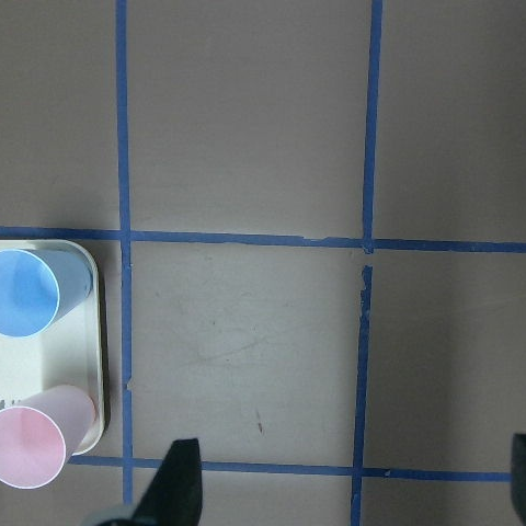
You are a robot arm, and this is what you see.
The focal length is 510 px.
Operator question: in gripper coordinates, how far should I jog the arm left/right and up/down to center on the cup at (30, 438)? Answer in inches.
left: 11.1; down: 5.5

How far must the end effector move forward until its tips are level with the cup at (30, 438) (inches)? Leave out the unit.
11.7

